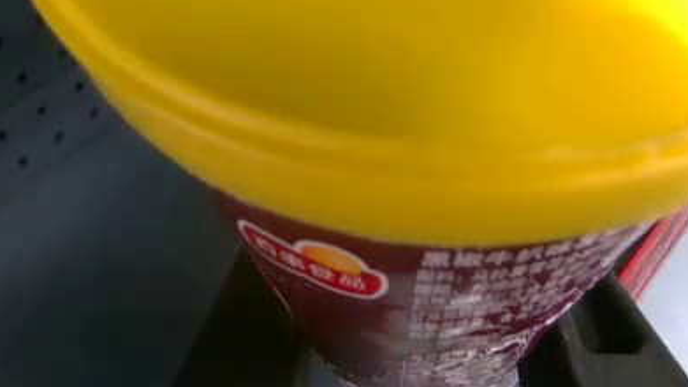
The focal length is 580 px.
Depth to the spot at (29, 224), please.
32.8 cm.

The spot at (171, 361) vs the spot at (674, 312): is the first one nearer the camera? Return a boolean.
True

What's the as-the-crow-flies distance from the spot at (32, 55) to the spot at (29, 224)?
9.3 cm.

how far away is the spot at (171, 361) from the spot at (124, 219)
9.2 cm.

I want to know how far the spot at (32, 55) is from the camera.
30.9 cm.

Checking: how far is the spot at (27, 213) from my camera right now?
33.3 cm.

